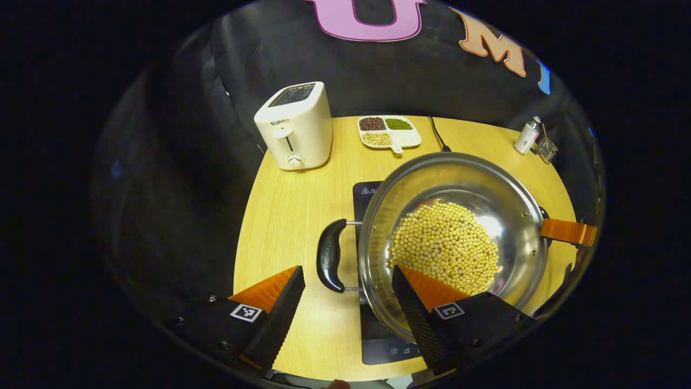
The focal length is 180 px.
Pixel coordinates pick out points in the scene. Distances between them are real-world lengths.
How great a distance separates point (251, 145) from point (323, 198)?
0.41 metres

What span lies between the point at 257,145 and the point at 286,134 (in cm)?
32.8

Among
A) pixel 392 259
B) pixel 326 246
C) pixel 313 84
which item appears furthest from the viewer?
pixel 313 84

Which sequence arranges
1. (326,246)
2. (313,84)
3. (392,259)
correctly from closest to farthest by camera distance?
(326,246)
(392,259)
(313,84)

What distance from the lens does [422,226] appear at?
22.4 cm

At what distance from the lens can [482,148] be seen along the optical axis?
386mm

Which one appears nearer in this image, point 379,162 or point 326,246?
point 326,246

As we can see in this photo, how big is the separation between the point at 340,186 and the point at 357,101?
285 mm

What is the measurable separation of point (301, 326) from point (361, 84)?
0.60 m

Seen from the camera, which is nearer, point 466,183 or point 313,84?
point 466,183

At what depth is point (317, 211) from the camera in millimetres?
328

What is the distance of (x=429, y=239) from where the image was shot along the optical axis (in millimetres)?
213

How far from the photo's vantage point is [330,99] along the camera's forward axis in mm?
403

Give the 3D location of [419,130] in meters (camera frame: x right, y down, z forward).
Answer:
(0.214, -0.223, 0.429)

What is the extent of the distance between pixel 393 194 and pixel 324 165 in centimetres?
23.6

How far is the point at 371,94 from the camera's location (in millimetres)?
381

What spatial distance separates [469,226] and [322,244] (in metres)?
0.22

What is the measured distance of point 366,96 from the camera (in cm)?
38.9

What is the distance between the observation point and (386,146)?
0.38 m

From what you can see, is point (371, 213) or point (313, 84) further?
point (313, 84)

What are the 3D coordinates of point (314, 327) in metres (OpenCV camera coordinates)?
(-0.050, 0.237, 0.203)

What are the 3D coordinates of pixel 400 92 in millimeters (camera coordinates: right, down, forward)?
(147, -324, 362)

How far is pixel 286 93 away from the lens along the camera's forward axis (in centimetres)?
34.1
